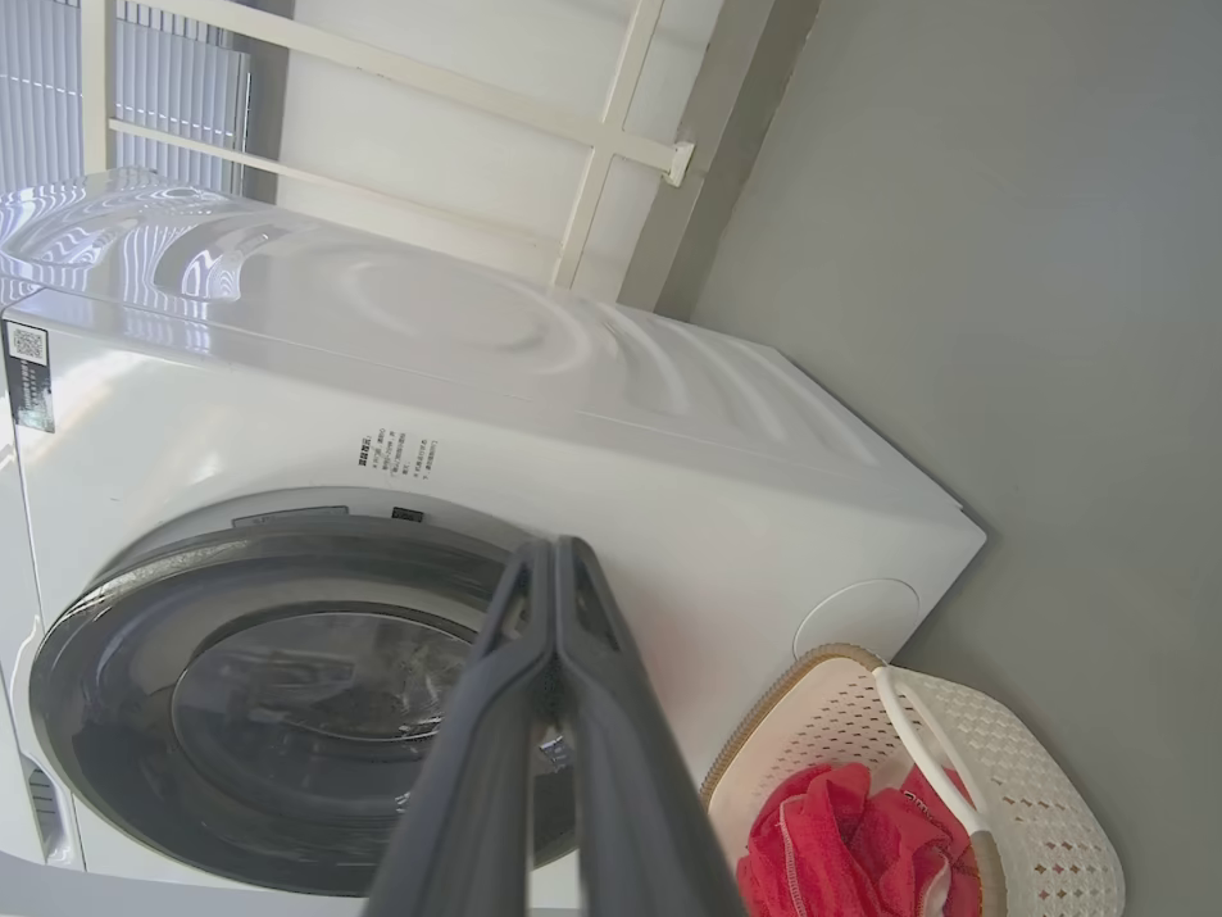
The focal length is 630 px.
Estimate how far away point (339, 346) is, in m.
0.399
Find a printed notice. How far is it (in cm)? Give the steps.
Location: (399, 453)
Edge pixels: (359, 444), (435, 463)
Span in pixels = √((435 − 359)² + (463 − 444)²) = 78 px
Physical span ≈ 4.6 cm
Distance from the camera = focal length × physical span ÷ span in pixels = 630 × 4.6 ÷ 78 = 37.2 cm
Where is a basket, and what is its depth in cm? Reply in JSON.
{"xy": [849, 709], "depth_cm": 48.3}
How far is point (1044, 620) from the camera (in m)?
0.434
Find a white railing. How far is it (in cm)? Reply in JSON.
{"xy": [599, 132], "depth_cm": 99.4}
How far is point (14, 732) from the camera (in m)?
0.481
